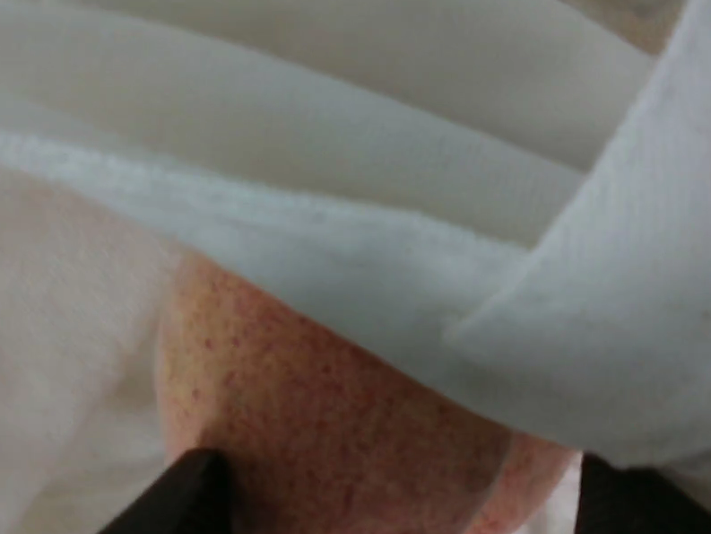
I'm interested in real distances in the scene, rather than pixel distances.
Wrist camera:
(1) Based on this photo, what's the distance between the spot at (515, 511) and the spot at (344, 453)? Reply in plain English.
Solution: I'd say 0.9 in.
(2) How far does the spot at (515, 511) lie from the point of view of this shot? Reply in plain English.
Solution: Close to 4.0 in.
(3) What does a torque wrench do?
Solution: It tightens a fastener to a chosen torque.
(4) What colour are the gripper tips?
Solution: Black
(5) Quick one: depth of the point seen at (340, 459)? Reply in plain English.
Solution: The point seen at (340, 459) sits about 3.8 in away.
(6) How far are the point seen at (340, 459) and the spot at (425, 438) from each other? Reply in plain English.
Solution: approx 0.4 in
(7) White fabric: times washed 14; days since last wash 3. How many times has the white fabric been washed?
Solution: 14 times
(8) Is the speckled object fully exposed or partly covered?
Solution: Partly covered
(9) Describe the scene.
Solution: A blurry close-up shows a rounded, reddish-orange speckled object partly covered by white fabric. More pale material lies to its left and at the top. Dark gripper tips show at the bottom edge.
